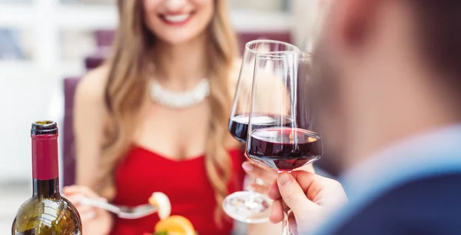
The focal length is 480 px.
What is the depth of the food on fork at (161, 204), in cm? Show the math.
Edges: (153, 192), (169, 216)
Physical size ≈ 6.3 cm
Apparent size = √((169 − 153)² + (216 − 192)²) = 29 px
Depth = focal length × physical size ÷ apparent size = 480 × 6.3 ÷ 29 = 104.3 cm
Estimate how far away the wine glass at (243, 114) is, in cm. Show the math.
Edges: (272, 39), (239, 220)
Physical size ≈ 38.3 cm
Apparent size = √((272 − 239)² + (220 − 39)²) = 184 px
Depth = focal length × physical size ÷ apparent size = 480 × 38.3 ÷ 184 = 99.9 cm
